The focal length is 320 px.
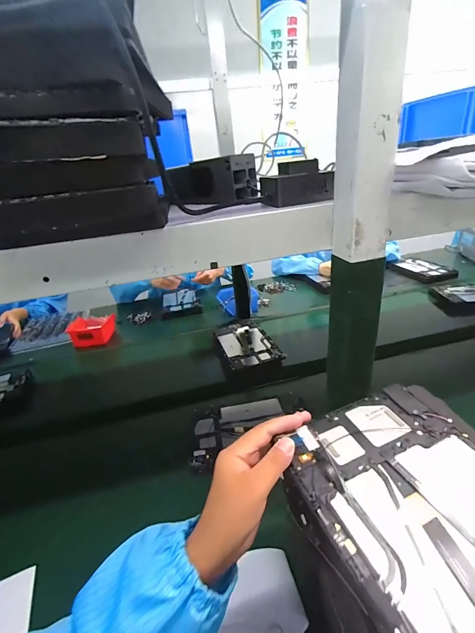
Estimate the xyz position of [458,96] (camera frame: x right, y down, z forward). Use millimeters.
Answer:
(515, -512, 745)

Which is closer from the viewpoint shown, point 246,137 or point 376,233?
point 376,233

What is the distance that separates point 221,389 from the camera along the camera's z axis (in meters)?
0.832

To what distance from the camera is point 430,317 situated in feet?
3.587

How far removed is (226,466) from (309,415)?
0.092 meters

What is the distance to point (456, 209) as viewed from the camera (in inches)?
14.36

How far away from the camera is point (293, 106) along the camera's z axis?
29.88 inches

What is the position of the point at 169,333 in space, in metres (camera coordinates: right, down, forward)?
(-0.247, 0.063, 1.163)

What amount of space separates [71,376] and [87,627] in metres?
0.861

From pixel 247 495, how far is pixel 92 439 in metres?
0.632

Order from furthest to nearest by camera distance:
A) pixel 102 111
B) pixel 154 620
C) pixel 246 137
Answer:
pixel 246 137 → pixel 102 111 → pixel 154 620

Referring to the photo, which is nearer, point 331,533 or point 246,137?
point 331,533

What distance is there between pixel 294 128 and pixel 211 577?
0.873 m

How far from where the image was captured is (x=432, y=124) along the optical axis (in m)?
0.806

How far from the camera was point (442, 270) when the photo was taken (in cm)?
125.6

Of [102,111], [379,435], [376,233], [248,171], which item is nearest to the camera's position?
[102,111]

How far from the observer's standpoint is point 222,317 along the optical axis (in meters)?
1.211

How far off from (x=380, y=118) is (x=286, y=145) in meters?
0.549

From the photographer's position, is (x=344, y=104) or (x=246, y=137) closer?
(x=344, y=104)

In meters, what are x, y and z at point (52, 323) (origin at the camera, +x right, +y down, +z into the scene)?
(-0.682, 0.027, 1.178)

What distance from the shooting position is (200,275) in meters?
1.315

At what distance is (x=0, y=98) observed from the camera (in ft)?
0.757

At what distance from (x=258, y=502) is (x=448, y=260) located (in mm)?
1618
